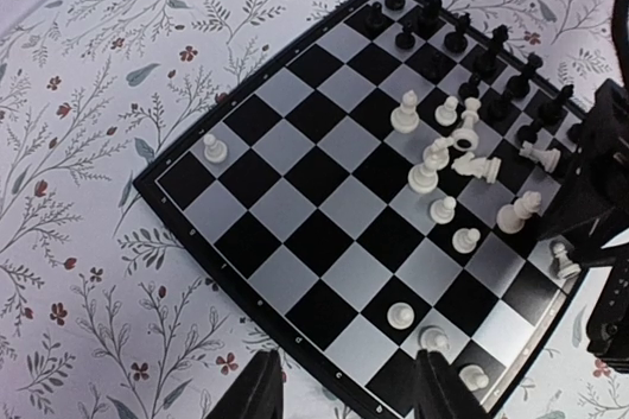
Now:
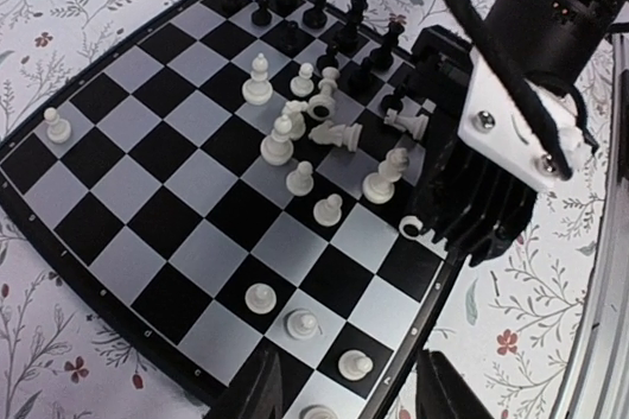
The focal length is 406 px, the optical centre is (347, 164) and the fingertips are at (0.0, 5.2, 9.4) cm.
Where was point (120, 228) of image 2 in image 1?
[277, 246]
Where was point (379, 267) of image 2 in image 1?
[504, 292]
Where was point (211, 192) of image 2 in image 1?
[362, 217]
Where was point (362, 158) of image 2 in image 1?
[498, 188]
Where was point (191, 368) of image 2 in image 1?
[334, 371]
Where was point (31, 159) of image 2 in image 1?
[189, 177]
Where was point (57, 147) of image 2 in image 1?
[215, 167]
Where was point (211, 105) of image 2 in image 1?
[361, 131]
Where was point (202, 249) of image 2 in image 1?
[351, 269]
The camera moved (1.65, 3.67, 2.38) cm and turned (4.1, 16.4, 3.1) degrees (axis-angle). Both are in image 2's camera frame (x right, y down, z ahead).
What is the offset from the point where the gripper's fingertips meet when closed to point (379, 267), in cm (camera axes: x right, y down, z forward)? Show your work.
Match in image 1: (504, 292)
Lens distortion: too large to triangulate
Estimated depth ≈ 22.4 cm
Right of the camera = (x − centre x) × depth ÷ focal length = (379 − 347) × 22.4 ÷ 406 = 1.8 cm
Down from the camera = (y − centre y) × depth ÷ focal length = (267 − 164) × 22.4 ÷ 406 = 5.7 cm
Offset = (right, down, depth) − fingertips = (1.8, 5.7, 22.4) − (0.0, 5.2, 9.4) = (1.8, 0.5, 13.0) cm
Between the fingers? no
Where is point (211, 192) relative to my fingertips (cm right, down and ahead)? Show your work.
Match in image 1: (362, 217)
Lens distortion: small
With the camera's turn undone = (362, 217) rotated by (-4.1, -16.4, -3.1) degrees = (247, 251)
Parallax in y = 251 − 192 = 59 px
Pixels from centre = 251 − 164 = 87 px
Depth = (focal length × move down − pixels from centre × move ahead) ÷ parallax = (406 × 3.67 − 87 × 2.38) ÷ 59 = (1490.02 − 207.06) ÷ 59 = 1282.96 ÷ 59 = 21.7 cm
Right of the camera ≈ -7.6 cm
Down from the camera ≈ 1.6 cm
Offset = (right, down, depth) − fingertips = (-7.6, 1.6, 21.7) − (0.0, 5.2, 9.4) = (-7.6, -3.6, 12.3) cm
Between the fingers? no
